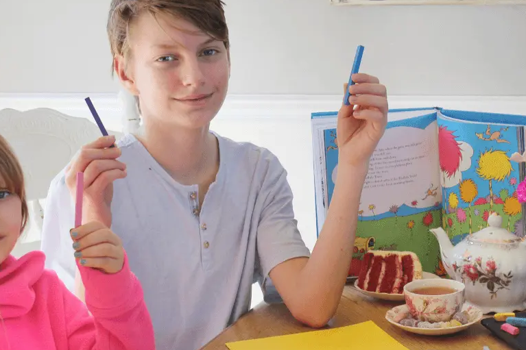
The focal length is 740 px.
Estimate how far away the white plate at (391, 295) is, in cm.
123.9
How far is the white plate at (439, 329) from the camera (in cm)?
107.4
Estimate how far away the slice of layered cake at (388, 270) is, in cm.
128.4
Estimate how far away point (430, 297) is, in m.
1.088
